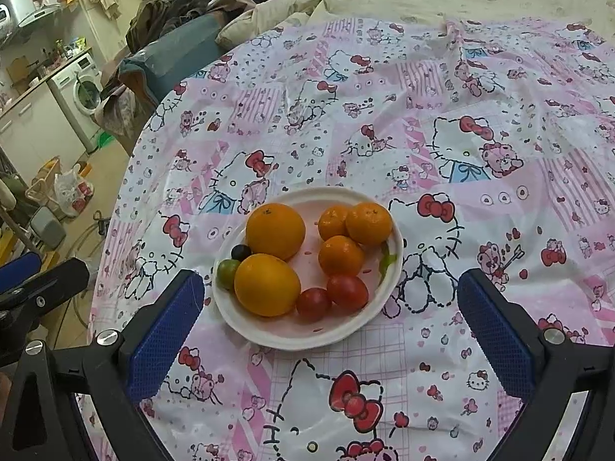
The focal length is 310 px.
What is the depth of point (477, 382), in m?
0.178
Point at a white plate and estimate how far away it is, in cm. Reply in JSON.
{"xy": [288, 333], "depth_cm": 25.4}
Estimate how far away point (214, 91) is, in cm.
57.9
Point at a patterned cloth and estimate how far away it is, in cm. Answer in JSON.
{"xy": [519, 150], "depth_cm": 32.9}
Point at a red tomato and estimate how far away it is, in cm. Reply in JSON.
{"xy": [346, 290], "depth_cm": 25.8}
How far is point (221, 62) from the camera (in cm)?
62.1
